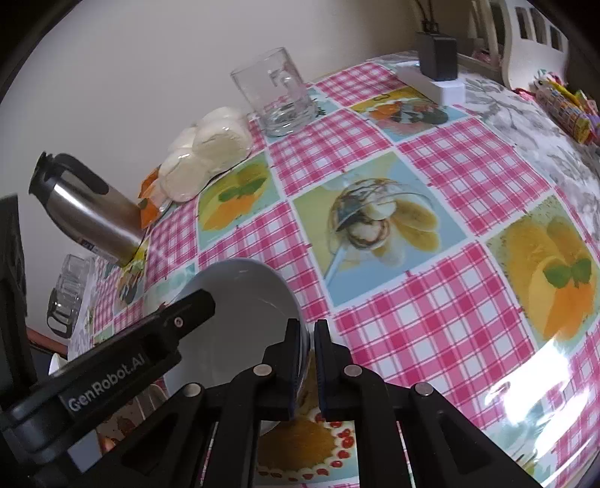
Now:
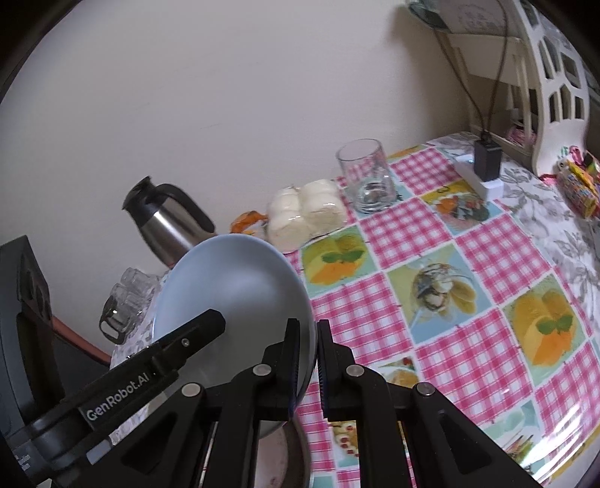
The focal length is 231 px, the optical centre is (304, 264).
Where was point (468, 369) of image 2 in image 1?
[432, 351]
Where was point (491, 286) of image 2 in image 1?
[462, 207]
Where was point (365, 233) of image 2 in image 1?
[272, 157]
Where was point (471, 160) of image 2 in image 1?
[417, 63]
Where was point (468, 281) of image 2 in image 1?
[422, 200]
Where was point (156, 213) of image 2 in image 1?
[56, 187]
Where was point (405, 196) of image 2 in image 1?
[330, 110]
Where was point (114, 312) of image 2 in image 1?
[58, 304]
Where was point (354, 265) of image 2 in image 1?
[252, 198]
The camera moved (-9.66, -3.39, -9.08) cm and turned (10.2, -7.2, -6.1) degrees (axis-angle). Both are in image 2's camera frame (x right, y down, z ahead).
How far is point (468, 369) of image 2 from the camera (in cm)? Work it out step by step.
Match in image 1: (432, 351)
Lens distortion: too large to triangulate
Estimated depth ≈ 19.1 cm
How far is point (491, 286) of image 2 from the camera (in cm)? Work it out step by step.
Match in image 1: (462, 207)
Lens distortion: too large to triangulate
Estimated depth ≈ 22.7 cm
